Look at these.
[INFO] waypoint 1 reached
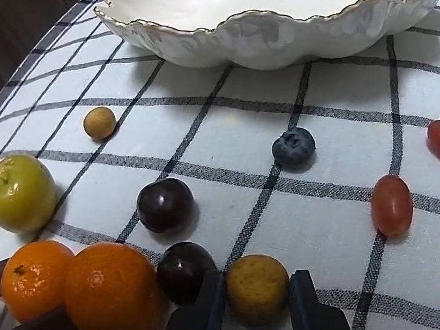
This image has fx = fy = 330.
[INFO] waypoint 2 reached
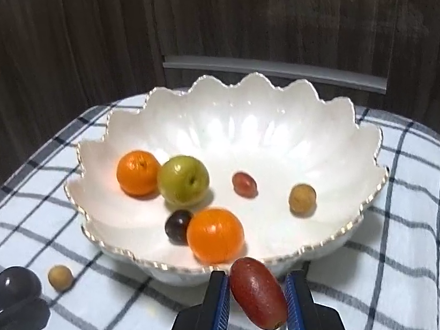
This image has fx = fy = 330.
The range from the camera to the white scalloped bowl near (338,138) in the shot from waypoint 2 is 32.8cm.
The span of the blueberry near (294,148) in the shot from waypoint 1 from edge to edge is 2.3cm.
